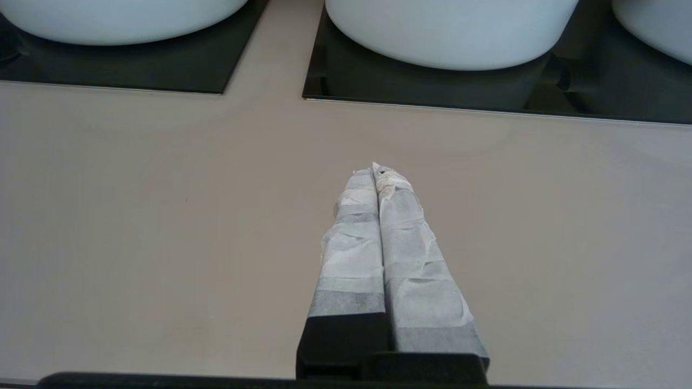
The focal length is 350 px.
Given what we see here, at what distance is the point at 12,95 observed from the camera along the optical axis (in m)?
0.345

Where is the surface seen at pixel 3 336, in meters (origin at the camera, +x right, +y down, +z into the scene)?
(-0.219, 0.090, 0.219)

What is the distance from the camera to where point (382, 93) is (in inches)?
14.36

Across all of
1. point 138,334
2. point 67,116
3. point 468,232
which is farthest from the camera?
point 67,116

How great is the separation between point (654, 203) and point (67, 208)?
48.9cm

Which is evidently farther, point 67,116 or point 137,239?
point 67,116

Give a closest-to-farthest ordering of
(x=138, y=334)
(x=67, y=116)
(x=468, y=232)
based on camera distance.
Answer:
(x=138, y=334) < (x=468, y=232) < (x=67, y=116)

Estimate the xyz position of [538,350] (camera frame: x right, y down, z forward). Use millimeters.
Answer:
(125, 101, 223)

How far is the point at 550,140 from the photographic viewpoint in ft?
1.093

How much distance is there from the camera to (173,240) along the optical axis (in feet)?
0.857

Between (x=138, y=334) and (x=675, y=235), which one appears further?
(x=675, y=235)

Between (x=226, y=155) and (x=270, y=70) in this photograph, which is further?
(x=270, y=70)

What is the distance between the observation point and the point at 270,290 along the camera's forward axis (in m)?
0.242

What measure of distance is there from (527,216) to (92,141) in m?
0.389

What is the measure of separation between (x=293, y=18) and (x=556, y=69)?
329 millimetres

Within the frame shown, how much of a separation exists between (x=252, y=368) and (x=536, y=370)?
0.178 m

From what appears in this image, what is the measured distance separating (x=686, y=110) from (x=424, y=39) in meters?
0.288

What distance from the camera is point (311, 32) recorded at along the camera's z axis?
1.423 feet

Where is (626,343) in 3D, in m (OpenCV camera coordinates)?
(0.185, 0.098, 0.226)

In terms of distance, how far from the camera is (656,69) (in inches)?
15.97

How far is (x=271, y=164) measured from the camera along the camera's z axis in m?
0.308

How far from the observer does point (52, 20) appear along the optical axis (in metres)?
0.373
